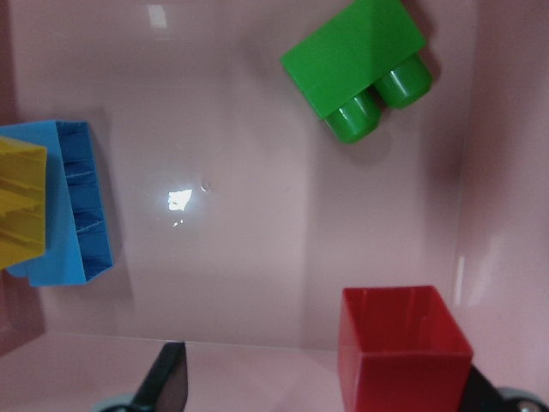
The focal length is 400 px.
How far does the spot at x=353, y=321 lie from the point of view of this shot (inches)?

5.4 in

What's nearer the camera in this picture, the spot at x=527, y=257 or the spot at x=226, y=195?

The spot at x=527, y=257

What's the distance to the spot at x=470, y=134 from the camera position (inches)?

8.9 in

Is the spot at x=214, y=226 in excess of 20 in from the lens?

No

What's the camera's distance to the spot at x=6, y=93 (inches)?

9.8 in

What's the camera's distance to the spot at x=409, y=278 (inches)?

9.8 in

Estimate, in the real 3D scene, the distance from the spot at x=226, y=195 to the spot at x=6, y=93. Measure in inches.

6.0 in

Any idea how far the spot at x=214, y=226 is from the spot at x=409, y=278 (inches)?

5.0 in

